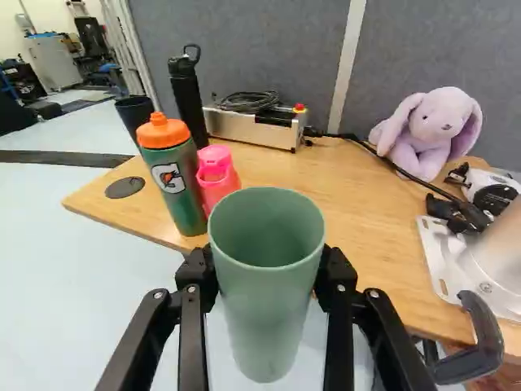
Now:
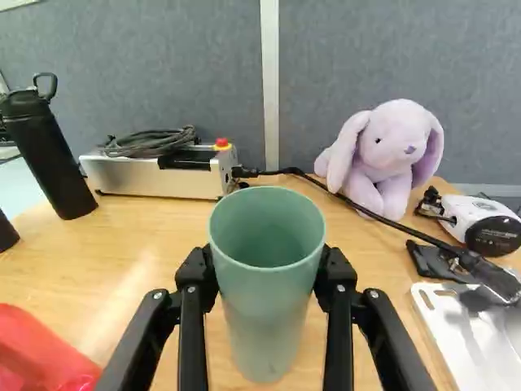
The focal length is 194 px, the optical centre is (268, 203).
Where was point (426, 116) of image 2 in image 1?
[469, 102]
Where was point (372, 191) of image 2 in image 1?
[412, 158]
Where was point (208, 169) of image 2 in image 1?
[289, 126]
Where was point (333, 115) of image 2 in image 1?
[396, 91]
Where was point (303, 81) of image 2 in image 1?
[375, 59]
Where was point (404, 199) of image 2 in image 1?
[437, 167]
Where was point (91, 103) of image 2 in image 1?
[201, 65]
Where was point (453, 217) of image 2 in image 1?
[470, 184]
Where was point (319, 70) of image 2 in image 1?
[392, 50]
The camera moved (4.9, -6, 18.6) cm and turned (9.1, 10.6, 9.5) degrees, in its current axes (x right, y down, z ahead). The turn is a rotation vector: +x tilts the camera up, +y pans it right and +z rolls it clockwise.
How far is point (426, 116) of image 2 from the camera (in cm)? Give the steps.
Match in image 1: (469, 102)
Lens distortion: too large to triangulate
Depth by eye ≈ 30.7 cm
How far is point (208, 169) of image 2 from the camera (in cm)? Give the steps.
Match in image 1: (289, 126)
Lens distortion: small
Without the rotation = (289, 126) rotated by (-9.1, -10.6, -9.5) degrees = (243, 160)
Shift in x = 243 − 208 = 35 px
Pixels from centre = 243 − 268 = -25 px
Depth = (focal length × move right − pixels from centre × move ahead) / shift = (194 × 4.9 − (-25) × 18.6) / 35 = (950.6 − (-465)) / 35 = 1415.6 / 35 = 40.4 cm
